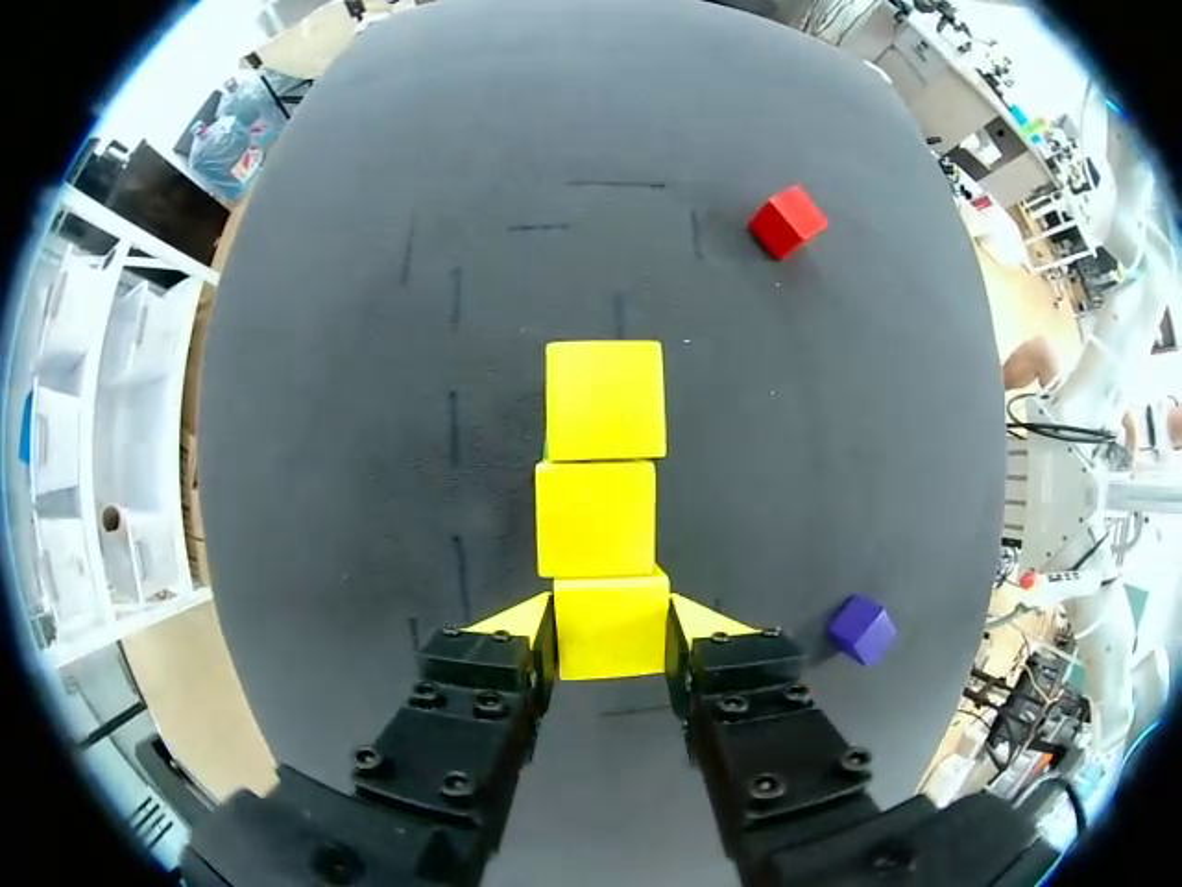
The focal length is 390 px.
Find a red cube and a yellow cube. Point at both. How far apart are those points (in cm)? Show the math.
Red cube: at (789, 220), depth ≈ 16.7 cm
Yellow cube: at (604, 387), depth ≈ 9.8 cm
Gap in the image plane ≈ 14.6 cm
Depth gap = 16.7 − 9.8 = 6.9 cm
Distance = √(gap in the image plane² + depth gap²) = √(14.6² + 6.9²) = 16.1 cm
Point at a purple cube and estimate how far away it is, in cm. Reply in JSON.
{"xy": [859, 629], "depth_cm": 17.6}
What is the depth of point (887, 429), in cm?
20.5
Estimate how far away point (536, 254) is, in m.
0.185
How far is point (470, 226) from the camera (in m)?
0.181
